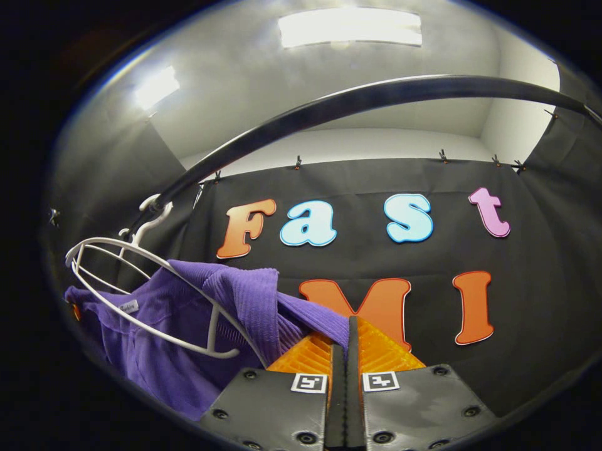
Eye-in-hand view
Is the spot at pixel (x=300, y=234) further away from the camera than the spot at pixel (x=289, y=171)? (Y/N) N
What distance is the spot at pixel (x=332, y=268) from the camera at? No need to be exact. 687 millimeters
How far off is the spot at pixel (x=242, y=262) from the spot at pixel (x=300, y=234)? No need to be exact. 292 millimeters
I'd like the distance from the camera to the spot at pixel (x=468, y=166). No need to be exact. 745 millimeters
Is the spot at pixel (x=461, y=117) further away from the camera than the spot at pixel (x=242, y=262)? (Y/N) Y
Compute the depth of the spot at pixel (x=227, y=125) in camera coordinates. No need to be exact. 1860 millimeters
In the actual world, the spot at pixel (x=468, y=166) is how far from the spot at pixel (x=289, y=171)? No need to be exact. 1009 millimeters
